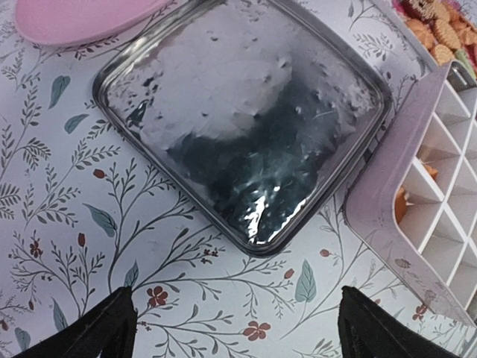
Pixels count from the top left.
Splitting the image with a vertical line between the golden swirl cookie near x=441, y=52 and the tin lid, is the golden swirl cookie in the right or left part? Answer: right
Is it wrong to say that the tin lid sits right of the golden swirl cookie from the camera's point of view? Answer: yes
